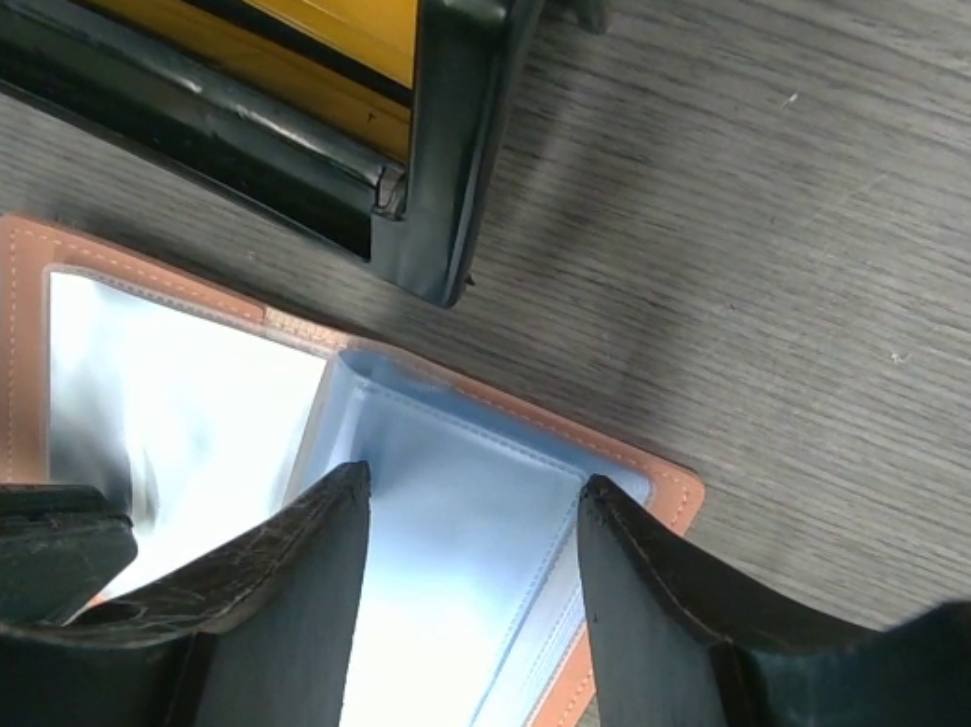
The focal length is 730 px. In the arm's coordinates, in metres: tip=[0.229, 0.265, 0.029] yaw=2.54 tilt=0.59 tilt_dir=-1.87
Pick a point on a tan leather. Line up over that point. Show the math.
Tan leather: pixel (30, 246)
Spot straight below the gripper: (475, 476)
Offset right in the image ≈ -0.101 m
Offset up in the image ≈ 0.045 m
Image right, in the arm's axes = (cos(yaw), sin(yaw)) = (cos(2.54), sin(2.54)) = (-0.824, 0.566)
Image up, in the arm's axes = (-sin(yaw), cos(yaw)) = (-0.566, -0.824)
Move = offset right · image right + offset up · image up = -0.101 · (-0.824, 0.566) + 0.045 · (-0.566, -0.824) = (0.058, -0.094) m
Goal = tip + move = (0.229, 0.265) + (0.058, -0.094) = (0.287, 0.171) m
Distance to move = √(0.058² + (-0.094)²) = 0.110 m
Lined up to begin with (within 0.02 m)? 0.110 ≥ 0.02, so no
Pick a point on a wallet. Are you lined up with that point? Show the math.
Wallet: pixel (155, 386)
Spot straight below the gripper: (475, 476)
Offset right in the image ≈ -0.075 m
Offset up in the image ≈ 0.014 m
Image right, in the arm's axes = (cos(yaw), sin(yaw)) = (cos(2.54), sin(2.54)) = (-0.824, 0.566)
Image up, in the arm's axes = (-sin(yaw), cos(yaw)) = (-0.566, -0.824)
Move = offset right · image right + offset up · image up = -0.075 · (-0.824, 0.566) + 0.014 · (-0.566, -0.824) = (0.054, -0.054) m
Goal = tip + move = (0.229, 0.265) + (0.054, -0.054) = (0.283, 0.211) m
Distance to move = √(0.054² + (-0.054)²) = 0.076 m
Lined up (within 0.02 m)? 0.076 ≥ 0.02, so no
